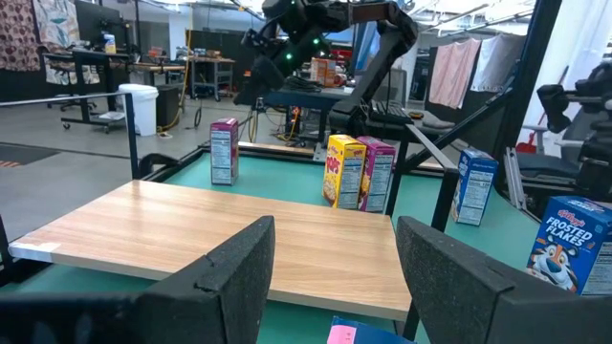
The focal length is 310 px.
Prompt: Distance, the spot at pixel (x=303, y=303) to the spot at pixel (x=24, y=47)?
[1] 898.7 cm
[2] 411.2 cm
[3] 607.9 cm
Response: 2

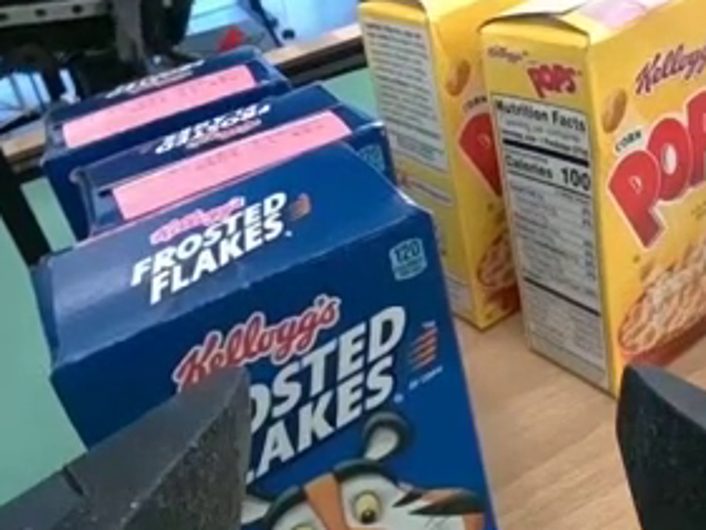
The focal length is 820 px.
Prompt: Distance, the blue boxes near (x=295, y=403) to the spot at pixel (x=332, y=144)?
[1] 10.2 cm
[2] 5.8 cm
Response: 2

